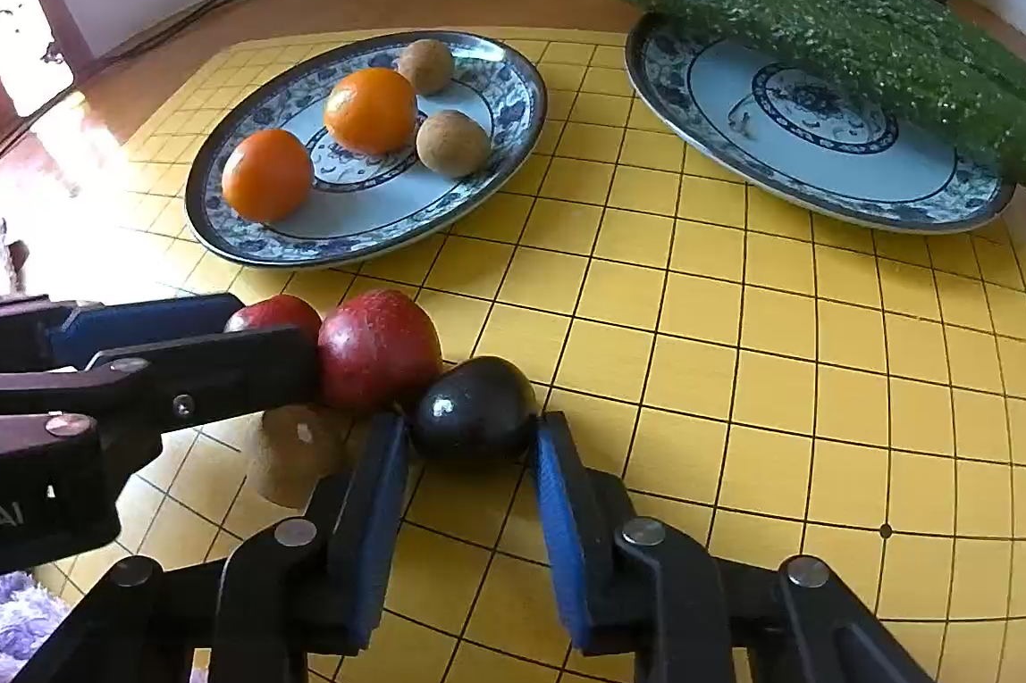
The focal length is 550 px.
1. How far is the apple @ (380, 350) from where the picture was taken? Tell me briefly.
Roughly 12.1 cm.
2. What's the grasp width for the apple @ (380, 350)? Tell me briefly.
I'd estimate 2.8 cm.
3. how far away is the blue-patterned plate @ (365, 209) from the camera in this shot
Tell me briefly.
The blue-patterned plate @ (365, 209) sits about 18.8 cm away.
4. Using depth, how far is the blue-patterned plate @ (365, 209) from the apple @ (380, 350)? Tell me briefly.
approx 8.0 cm
